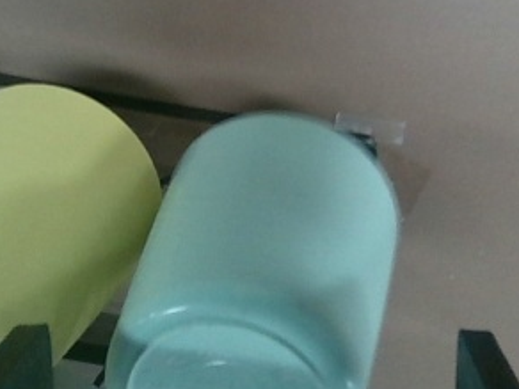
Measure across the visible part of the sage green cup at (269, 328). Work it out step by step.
True span ~ 6.1 cm
Edge pixels: (127, 298), (376, 351)
Span in the image = sqrt((376 - 127)**2 + (351 - 298)**2) = 255 px
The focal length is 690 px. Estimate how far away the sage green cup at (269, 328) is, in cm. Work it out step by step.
Distance = focal length * true span / span in the image = 690 * 6.1 / 255 = 16.5 cm
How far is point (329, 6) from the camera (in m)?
0.286
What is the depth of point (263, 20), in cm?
28.8
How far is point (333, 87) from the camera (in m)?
0.294
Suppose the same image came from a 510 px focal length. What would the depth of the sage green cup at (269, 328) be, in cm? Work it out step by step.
Distance = focal length * true span / span in the image = 510 * 6.1 / 255 = 12.2 cm
